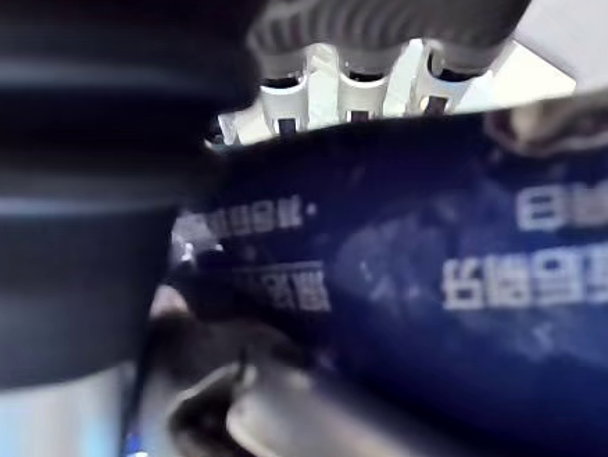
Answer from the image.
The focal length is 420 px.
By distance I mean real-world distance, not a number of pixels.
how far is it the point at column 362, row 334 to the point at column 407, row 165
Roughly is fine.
Straight-line distance, the point at column 362, row 334 to the point at column 407, row 165: 4 centimetres.
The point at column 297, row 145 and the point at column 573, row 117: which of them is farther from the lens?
Of the point at column 297, row 145 and the point at column 573, row 117, the camera is farther from the point at column 297, row 145.
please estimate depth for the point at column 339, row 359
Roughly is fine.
The z-distance from the camera to the point at column 339, row 359 is 9 centimetres.
